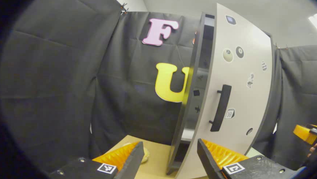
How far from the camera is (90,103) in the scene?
2.832ft

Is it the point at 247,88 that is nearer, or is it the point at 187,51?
the point at 247,88

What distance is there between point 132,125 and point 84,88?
1.710ft

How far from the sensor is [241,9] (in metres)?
1.30

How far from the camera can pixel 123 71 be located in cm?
93.8

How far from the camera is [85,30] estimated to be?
68.3 cm

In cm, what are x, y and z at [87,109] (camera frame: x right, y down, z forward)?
(-60.0, 19.6, 82.8)

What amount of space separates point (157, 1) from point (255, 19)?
216.6 cm

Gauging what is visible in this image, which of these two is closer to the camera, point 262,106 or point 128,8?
point 262,106

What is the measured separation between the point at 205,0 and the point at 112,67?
221.7 cm

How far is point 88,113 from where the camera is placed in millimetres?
837

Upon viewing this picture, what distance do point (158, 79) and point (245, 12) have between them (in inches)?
92.38

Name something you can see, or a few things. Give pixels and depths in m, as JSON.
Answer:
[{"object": "cabinet door", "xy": [236, 96], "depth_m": 0.368}]

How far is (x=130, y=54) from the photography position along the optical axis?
944mm

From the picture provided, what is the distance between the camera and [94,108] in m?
0.95

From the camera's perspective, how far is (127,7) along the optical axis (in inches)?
41.89

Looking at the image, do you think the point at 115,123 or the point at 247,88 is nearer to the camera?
the point at 247,88

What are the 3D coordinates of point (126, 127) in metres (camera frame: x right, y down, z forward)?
(-0.284, 0.378, 0.947)
